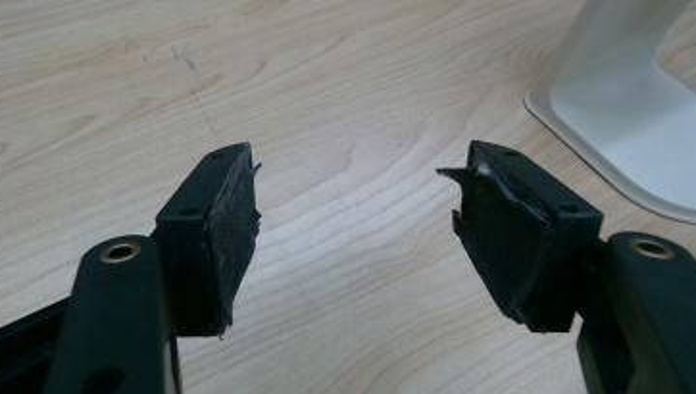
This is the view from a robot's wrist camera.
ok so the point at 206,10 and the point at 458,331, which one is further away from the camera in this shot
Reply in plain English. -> Out of the point at 206,10 and the point at 458,331, the one further from the camera is the point at 206,10.
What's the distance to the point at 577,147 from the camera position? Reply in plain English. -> The point at 577,147 appears at a camera distance of 26.1 centimetres.
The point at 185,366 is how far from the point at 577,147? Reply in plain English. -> A string stretched from the point at 577,147 to the point at 185,366 would measure 25.1 centimetres.
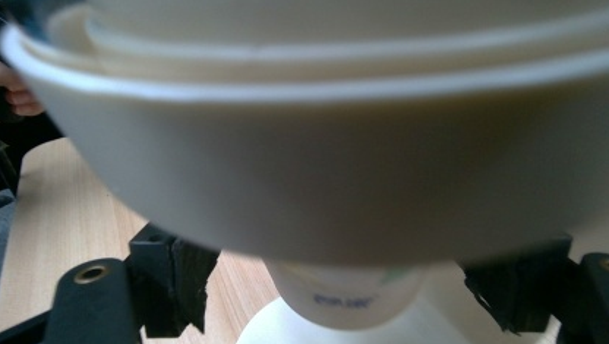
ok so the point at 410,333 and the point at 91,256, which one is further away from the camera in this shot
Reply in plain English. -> Out of the point at 410,333 and the point at 91,256, the one further from the camera is the point at 91,256.
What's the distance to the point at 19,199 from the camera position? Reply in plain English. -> The point at 19,199 appears at a camera distance of 31.6 centimetres.
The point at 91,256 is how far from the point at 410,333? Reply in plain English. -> A string stretched from the point at 410,333 to the point at 91,256 would measure 24.1 centimetres.
